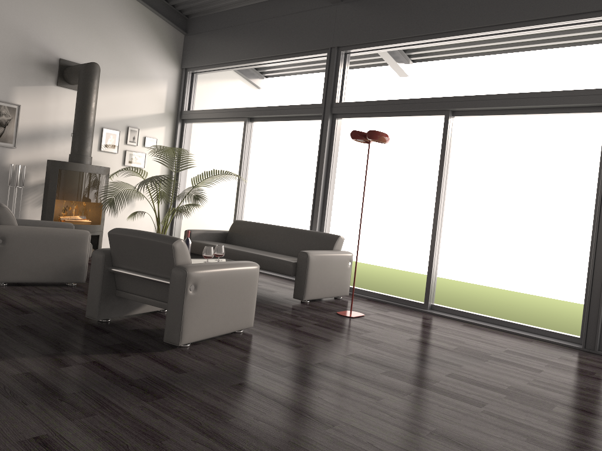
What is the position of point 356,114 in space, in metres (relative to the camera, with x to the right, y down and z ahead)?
(0.69, -1.13, 6.49)

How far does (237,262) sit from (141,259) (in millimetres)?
688

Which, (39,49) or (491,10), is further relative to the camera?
(39,49)

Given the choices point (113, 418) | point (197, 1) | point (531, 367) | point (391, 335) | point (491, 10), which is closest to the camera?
point (113, 418)

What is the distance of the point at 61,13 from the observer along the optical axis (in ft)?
23.7

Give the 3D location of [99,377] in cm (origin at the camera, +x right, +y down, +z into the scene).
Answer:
(-106, 91, 274)

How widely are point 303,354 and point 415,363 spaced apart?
0.80 metres

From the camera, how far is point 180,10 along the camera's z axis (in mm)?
8601

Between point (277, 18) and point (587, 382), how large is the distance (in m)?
5.87

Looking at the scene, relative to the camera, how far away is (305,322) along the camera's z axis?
179 inches

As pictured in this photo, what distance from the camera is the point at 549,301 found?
299 inches

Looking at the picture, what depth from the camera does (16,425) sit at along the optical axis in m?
2.13

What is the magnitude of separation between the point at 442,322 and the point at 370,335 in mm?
1185

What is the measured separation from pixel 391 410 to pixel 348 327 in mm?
1787

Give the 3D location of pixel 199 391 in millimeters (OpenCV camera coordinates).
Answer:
(-528, 967, 2698)

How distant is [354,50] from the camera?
259 inches

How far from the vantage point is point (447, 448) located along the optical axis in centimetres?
235

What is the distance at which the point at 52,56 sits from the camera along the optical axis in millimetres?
7179

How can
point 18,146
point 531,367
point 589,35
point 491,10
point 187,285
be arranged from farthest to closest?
point 18,146 > point 589,35 > point 491,10 > point 531,367 > point 187,285

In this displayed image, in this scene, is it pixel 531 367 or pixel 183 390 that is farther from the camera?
pixel 531 367

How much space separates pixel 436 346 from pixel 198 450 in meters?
2.59

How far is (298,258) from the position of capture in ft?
17.8
